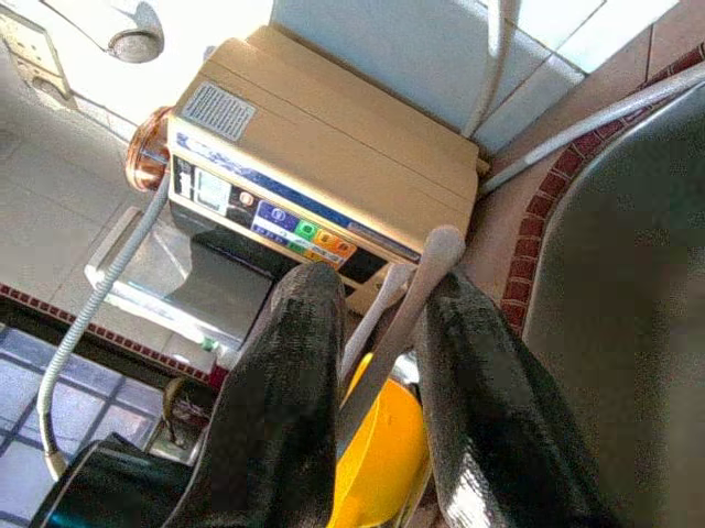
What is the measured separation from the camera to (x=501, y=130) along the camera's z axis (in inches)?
16.92

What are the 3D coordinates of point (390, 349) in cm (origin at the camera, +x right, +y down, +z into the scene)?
(0.8, 1.7, 8.4)

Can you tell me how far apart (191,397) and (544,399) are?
0.78 meters

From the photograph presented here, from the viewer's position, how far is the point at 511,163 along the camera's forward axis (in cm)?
40.9

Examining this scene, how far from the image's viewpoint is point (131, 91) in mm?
640

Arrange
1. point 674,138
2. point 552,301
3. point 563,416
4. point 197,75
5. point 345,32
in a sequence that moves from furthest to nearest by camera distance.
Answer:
point 345,32, point 197,75, point 552,301, point 674,138, point 563,416

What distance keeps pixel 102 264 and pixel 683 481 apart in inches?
22.00

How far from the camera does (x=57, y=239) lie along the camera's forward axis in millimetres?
910

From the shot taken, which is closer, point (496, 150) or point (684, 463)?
point (684, 463)

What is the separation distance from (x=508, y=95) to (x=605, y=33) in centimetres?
8.9

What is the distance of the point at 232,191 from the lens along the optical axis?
1.315 feet

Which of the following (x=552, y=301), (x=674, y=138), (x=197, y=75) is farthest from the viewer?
(x=197, y=75)

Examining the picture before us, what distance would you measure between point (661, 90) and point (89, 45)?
0.64 m

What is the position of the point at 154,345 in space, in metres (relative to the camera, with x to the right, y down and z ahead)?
(-0.385, 0.176, 0.876)

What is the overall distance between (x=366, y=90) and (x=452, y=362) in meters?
0.39

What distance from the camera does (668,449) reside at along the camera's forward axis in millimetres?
295

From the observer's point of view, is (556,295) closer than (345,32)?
Yes

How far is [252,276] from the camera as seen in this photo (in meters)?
0.57

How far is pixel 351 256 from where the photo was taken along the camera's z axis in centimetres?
42.1

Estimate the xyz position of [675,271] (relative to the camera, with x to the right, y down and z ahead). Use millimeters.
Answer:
(245, 10, 326)

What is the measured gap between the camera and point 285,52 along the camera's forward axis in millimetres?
400

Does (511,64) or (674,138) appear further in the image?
(511,64)

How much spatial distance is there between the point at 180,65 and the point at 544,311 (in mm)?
510
